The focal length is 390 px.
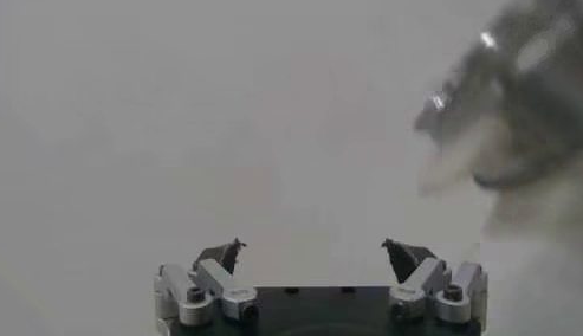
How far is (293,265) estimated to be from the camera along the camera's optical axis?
17.71 inches

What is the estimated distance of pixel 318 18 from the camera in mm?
468

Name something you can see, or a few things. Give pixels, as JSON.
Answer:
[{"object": "steamer", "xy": [557, 82]}]

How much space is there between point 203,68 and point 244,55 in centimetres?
5.5

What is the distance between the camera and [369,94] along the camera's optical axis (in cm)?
44.8

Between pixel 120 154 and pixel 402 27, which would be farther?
pixel 120 154

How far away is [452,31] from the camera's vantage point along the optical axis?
429mm

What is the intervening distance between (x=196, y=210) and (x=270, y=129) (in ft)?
0.446

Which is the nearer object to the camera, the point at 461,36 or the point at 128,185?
the point at 461,36

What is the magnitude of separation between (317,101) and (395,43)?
111 mm

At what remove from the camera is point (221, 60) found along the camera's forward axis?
49.0 centimetres

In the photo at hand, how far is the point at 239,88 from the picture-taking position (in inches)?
19.01

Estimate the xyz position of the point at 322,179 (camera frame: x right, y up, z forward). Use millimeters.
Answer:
(36, -13, 452)

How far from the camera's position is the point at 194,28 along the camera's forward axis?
501mm

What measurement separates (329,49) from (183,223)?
0.914 ft

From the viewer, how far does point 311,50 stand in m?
0.467

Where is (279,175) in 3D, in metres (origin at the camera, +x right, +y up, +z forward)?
(-0.014, -0.009, 0.464)
